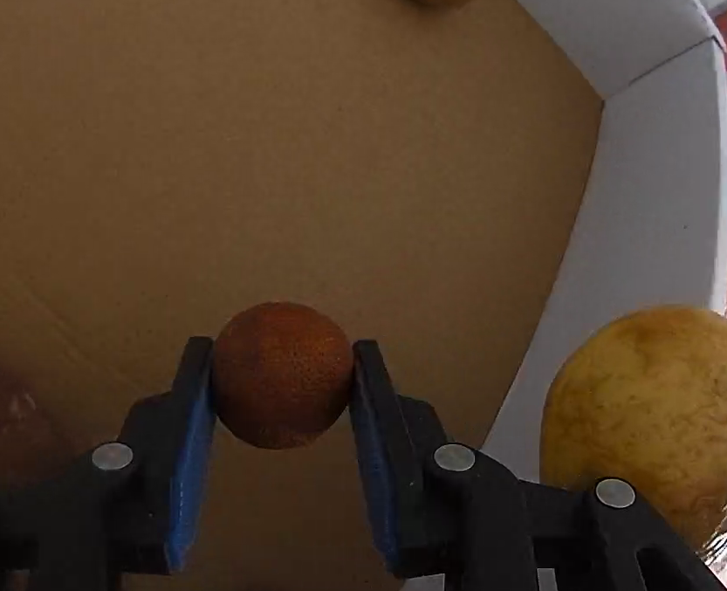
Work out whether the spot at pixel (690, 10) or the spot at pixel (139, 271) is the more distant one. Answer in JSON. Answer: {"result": "spot at pixel (690, 10)"}
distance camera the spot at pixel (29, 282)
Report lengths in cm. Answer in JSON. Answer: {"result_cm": 13.5}
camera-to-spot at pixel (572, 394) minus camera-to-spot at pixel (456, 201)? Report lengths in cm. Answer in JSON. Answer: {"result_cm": -12.7}
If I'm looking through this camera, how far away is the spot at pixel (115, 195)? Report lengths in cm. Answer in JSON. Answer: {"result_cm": 15.3}
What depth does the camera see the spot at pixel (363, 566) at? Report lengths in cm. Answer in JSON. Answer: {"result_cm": 18.1}
